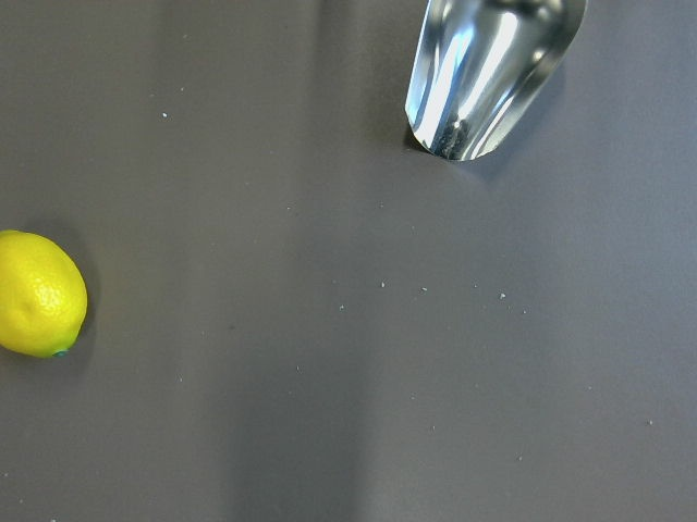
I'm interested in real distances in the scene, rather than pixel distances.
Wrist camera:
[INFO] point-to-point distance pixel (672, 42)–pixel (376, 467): 0.357 m.
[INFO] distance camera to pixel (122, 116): 0.382 m.
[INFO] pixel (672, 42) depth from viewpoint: 0.350 m.
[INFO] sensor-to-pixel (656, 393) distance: 0.325 m.
